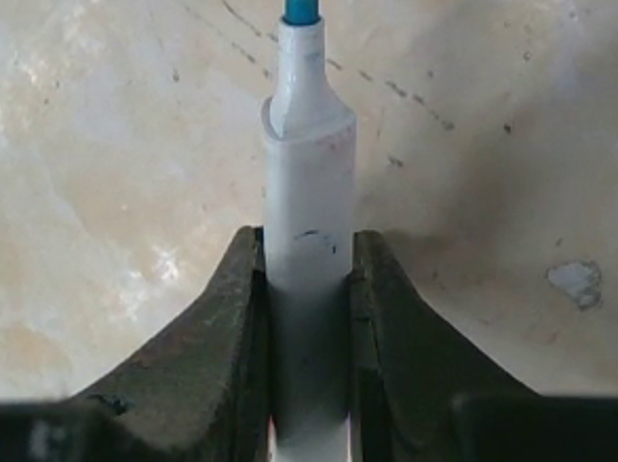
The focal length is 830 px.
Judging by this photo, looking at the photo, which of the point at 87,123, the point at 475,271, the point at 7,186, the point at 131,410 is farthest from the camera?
the point at 7,186

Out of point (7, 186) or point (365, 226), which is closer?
point (365, 226)

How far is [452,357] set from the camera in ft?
0.30

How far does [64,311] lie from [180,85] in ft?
0.24

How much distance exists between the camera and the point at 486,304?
0.477ft

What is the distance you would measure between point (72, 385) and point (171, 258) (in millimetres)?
55

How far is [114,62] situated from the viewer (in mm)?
168

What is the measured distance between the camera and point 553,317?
140 millimetres

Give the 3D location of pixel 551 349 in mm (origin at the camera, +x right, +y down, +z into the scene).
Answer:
(41, 20, 142)

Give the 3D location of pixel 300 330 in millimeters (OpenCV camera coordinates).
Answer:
(-1, 15, 130)

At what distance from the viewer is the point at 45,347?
213 mm

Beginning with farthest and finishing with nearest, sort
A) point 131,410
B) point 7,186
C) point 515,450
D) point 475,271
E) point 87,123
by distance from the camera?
point 7,186, point 87,123, point 475,271, point 131,410, point 515,450

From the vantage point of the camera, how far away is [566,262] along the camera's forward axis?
13.5 centimetres

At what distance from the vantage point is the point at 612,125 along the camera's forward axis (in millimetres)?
123

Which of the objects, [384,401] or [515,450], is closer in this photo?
[515,450]

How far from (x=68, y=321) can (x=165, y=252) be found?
4.1cm

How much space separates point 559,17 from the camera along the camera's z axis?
121mm

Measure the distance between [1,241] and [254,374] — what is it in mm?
140

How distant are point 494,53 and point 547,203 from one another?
0.03m

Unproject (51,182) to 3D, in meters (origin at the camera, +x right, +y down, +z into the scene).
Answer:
(-0.059, -0.011, 0.191)

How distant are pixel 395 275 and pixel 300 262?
0.01 metres

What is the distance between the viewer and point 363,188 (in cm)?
14.9

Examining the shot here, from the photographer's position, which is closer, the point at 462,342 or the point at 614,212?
the point at 462,342
